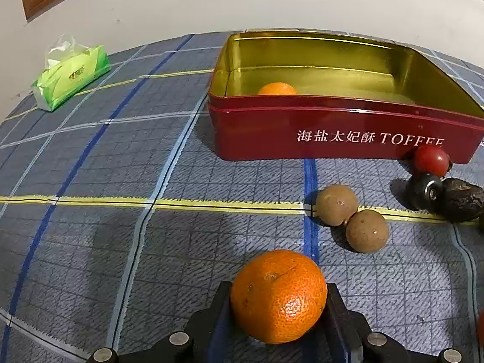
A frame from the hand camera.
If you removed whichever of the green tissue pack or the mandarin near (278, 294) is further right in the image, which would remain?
the green tissue pack
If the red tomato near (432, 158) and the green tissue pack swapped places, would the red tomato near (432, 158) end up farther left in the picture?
yes
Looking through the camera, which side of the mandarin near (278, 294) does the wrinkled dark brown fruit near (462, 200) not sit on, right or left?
left
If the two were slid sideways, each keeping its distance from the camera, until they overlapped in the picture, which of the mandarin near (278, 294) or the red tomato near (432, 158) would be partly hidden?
the red tomato
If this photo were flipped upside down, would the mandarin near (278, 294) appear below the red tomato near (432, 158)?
no
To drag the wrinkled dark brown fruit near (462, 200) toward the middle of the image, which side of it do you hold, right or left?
left
